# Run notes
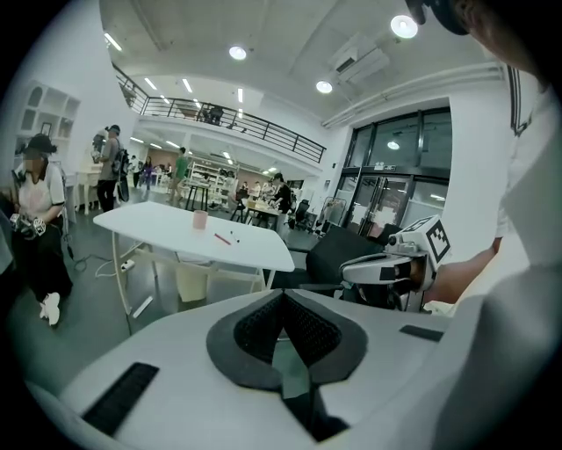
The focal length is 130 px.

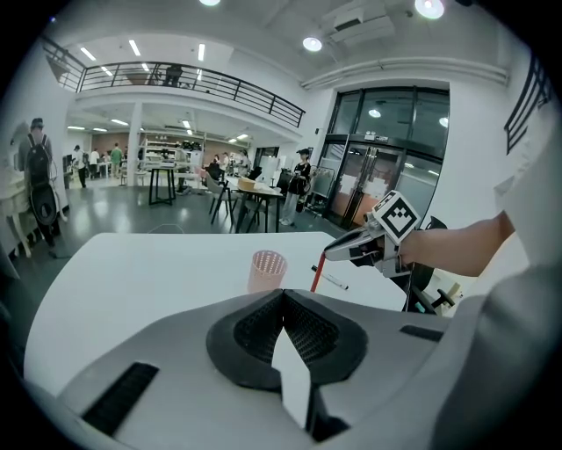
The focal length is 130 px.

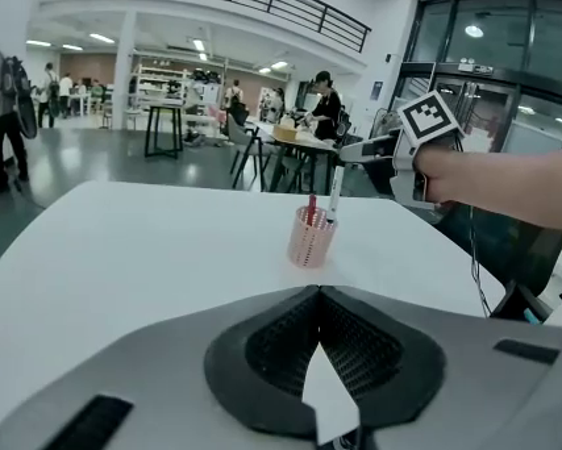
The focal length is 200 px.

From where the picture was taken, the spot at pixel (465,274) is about 0.43 meters away.
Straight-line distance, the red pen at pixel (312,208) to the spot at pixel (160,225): 0.33 meters.
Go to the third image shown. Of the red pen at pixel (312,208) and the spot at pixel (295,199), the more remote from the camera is the spot at pixel (295,199).
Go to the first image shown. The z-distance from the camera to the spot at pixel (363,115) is 3.33 meters.
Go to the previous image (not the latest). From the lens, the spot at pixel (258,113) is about 3.47 meters away.
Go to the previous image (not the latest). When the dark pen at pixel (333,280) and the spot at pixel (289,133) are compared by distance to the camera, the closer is the dark pen at pixel (333,280).
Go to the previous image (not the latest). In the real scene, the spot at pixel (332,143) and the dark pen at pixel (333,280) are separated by 4.89 meters, point to point.
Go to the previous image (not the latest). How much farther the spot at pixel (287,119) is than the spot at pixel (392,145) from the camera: 1.87 meters.
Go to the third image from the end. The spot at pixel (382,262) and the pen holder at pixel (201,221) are 0.86 meters apart.
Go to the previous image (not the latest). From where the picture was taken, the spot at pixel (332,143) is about 3.99 meters away.
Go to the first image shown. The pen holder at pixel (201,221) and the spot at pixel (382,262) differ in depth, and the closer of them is the spot at pixel (382,262).
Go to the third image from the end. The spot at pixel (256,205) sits 2.23 meters from the camera.
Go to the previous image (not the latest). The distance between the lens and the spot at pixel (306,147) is 4.43 meters.
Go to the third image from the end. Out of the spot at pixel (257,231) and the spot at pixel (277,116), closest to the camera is the spot at pixel (257,231).
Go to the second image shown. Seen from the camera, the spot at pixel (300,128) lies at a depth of 4.63 meters.
